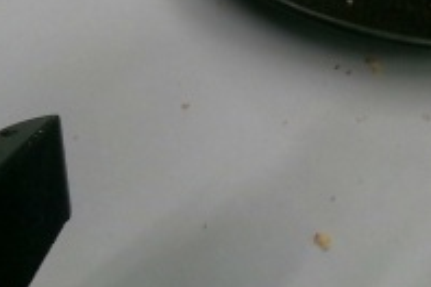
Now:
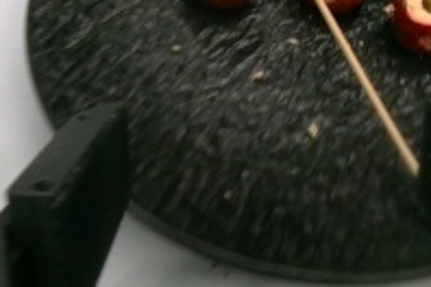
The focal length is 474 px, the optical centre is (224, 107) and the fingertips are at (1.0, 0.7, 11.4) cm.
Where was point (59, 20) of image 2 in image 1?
out of view
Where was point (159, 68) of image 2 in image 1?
out of view
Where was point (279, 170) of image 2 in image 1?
out of view
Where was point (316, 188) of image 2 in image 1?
[417, 2]
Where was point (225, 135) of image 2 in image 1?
out of view
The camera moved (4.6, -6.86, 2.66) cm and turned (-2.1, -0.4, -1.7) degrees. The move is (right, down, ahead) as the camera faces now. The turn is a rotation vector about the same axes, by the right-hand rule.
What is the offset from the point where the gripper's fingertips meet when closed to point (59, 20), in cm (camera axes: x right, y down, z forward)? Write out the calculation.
Match in image 1: out of view, so can't triangulate
Depth by eye ≈ 16.8 cm
Right of the camera = (x - centre x) × depth / focal length = (59 - 224) × 16.8 / 474 = -5.8 cm
Down from the camera = (y - centre y) × depth / focal length = (20 - 107) × 16.8 / 474 = -3.1 cm
Offset = (right, down, depth) - fingertips = (-5.8, -3.1, 16.8) - (1.0, 0.7, 11.4) = (-6.8, -3.8, 5.4) cm
Between the fingers? no
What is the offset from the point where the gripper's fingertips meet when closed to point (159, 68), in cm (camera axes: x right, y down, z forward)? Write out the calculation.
Match in image 1: out of view, so can't triangulate
Depth by eye ≈ 16.9 cm
Right of the camera = (x - centre x) × depth / focal length = (159 - 224) × 16.9 / 474 = -2.3 cm
Down from the camera = (y - centre y) × depth / focal length = (68 - 107) × 16.9 / 474 = -1.4 cm
Offset = (right, down, depth) - fingertips = (-2.3, -1.4, 16.9) - (1.0, 0.7, 11.4) = (-3.3, -2.1, 5.5) cm
Between the fingers? no
